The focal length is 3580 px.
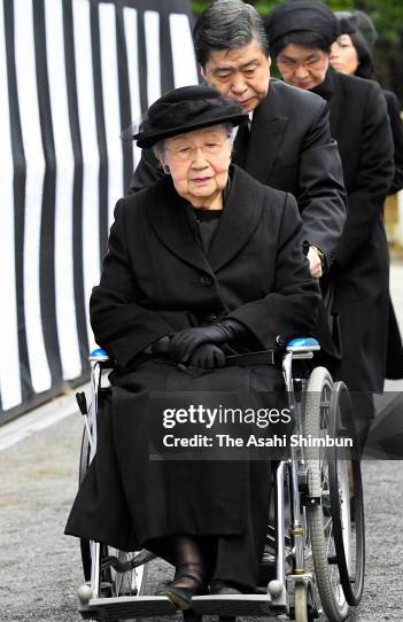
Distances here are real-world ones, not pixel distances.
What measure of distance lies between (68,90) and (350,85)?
651 centimetres

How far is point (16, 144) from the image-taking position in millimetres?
18533

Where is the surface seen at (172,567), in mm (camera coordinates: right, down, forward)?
(-98, 873, 12196)

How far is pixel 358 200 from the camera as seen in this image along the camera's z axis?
14.1 m

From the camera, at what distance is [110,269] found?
33.9 feet

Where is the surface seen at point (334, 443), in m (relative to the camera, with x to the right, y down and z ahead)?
(0.38, 0.38, 10.24)

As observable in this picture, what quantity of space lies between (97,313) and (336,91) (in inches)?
158

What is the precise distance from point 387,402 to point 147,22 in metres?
7.59

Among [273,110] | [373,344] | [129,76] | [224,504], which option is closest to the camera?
[224,504]

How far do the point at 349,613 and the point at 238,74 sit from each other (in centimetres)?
197

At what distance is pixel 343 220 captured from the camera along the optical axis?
477 inches

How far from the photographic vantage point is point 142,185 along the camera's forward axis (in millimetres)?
11781

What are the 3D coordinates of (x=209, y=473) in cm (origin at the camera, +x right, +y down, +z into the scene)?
(2, 43, 954)

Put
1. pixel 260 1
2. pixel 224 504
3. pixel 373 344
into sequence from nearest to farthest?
pixel 224 504 → pixel 373 344 → pixel 260 1

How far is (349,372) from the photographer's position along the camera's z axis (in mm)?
14061

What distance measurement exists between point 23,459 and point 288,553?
21.7 ft

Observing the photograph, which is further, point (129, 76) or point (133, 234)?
point (129, 76)

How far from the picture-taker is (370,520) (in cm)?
1359

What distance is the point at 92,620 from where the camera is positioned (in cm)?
1002

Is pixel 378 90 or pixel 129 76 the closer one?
pixel 378 90

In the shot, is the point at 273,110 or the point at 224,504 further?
the point at 273,110

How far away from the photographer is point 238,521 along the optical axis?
31.2 feet

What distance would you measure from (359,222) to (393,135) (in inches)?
57.6
